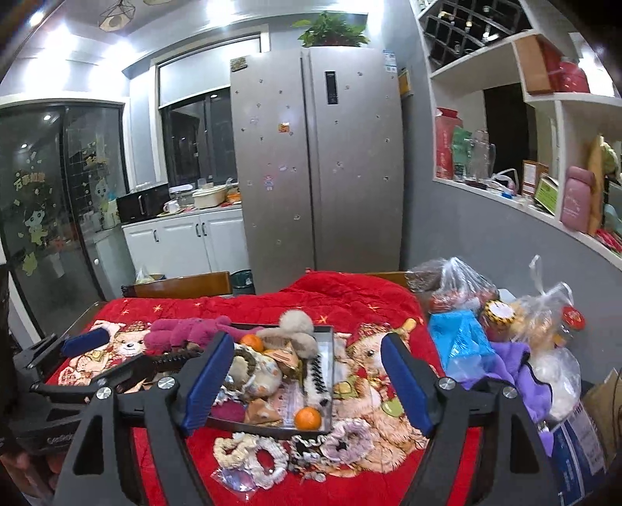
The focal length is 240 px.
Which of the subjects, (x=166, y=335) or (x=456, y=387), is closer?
(x=456, y=387)

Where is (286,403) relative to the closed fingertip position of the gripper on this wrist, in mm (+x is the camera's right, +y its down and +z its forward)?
(-31, 164, 186)

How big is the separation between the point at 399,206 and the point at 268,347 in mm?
1117

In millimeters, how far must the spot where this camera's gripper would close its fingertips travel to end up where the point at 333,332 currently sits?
302

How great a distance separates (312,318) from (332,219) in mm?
858

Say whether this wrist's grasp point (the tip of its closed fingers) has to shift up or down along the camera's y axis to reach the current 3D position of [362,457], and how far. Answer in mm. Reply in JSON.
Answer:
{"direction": "down", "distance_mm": 199}

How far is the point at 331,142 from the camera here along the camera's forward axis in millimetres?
1083

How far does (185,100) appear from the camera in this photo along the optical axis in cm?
161.0

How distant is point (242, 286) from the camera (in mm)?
1690

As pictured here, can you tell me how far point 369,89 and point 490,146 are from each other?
26.31 inches

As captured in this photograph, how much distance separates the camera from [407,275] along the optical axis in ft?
2.195

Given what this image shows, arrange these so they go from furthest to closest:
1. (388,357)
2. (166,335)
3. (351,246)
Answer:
(351,246) > (166,335) > (388,357)

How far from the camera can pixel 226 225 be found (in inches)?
67.26

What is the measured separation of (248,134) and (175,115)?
1421 mm

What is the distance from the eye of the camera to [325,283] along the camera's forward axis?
0.580 metres

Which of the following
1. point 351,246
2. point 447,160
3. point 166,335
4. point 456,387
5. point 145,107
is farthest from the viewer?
point 145,107

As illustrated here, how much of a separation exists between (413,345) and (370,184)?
38.94 inches

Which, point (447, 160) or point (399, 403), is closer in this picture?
point (399, 403)

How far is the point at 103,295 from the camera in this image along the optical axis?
5.102 ft

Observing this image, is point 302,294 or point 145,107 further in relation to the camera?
point 145,107

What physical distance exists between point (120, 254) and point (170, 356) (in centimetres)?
225.5

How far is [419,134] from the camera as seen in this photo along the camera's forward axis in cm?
96.0

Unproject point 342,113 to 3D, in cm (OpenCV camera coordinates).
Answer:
(18.1, -77.8, 101.1)

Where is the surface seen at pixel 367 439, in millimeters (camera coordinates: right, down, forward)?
(79, 220, 244)

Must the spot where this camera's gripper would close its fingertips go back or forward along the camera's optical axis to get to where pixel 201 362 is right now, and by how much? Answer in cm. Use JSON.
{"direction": "back", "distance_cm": 4.4}

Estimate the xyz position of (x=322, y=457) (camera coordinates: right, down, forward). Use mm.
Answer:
(20, 234, 227)

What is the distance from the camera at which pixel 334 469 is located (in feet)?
0.720
